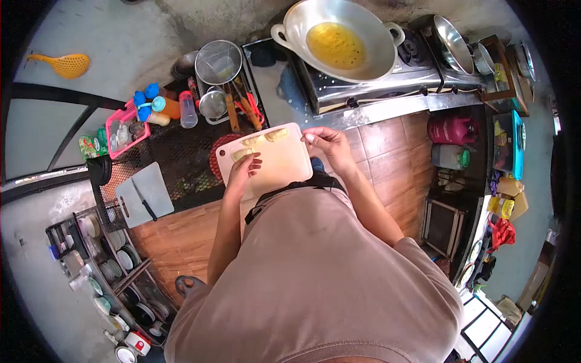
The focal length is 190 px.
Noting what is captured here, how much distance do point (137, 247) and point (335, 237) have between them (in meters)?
2.168

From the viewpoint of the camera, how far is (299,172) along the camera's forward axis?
28.09 inches

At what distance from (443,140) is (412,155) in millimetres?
361

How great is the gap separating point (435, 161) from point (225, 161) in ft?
5.951

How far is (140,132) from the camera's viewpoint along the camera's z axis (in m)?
0.658

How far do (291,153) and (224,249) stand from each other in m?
0.426

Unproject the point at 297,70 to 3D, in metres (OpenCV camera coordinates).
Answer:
(0.070, -0.454, 0.689)

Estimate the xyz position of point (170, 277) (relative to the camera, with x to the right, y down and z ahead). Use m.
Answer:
(-1.199, 1.074, 1.533)

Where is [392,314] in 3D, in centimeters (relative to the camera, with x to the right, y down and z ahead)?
(12.5, 15.4, 13.8)

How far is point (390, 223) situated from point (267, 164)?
48.2cm

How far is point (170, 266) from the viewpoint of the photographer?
1.523 m

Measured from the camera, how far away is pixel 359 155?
4.904 feet

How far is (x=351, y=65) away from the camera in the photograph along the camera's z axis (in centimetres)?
53.1

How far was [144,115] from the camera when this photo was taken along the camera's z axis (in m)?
0.514

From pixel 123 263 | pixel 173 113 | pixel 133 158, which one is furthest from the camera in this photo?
pixel 123 263

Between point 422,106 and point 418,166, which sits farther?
point 418,166

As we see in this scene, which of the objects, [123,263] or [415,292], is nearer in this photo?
[415,292]

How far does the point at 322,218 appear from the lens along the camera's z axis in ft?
1.078

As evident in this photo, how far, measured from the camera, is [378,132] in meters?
1.390

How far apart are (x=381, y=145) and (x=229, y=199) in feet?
4.571

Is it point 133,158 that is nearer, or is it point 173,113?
point 173,113

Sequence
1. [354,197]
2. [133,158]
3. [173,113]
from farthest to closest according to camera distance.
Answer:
[133,158] > [173,113] > [354,197]

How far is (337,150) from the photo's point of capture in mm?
398
